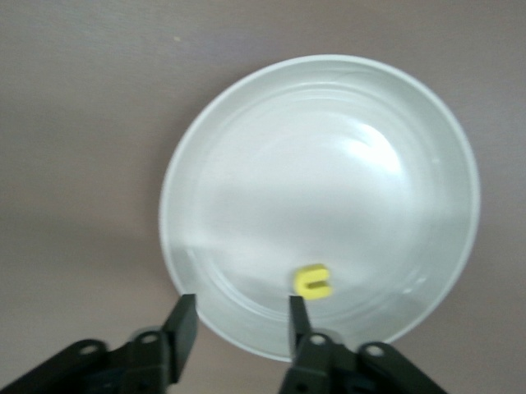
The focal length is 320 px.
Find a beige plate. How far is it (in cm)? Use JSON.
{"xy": [246, 148], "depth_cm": 20.1}
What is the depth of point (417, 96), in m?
0.188
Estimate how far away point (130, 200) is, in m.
0.211
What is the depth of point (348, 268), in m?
0.227
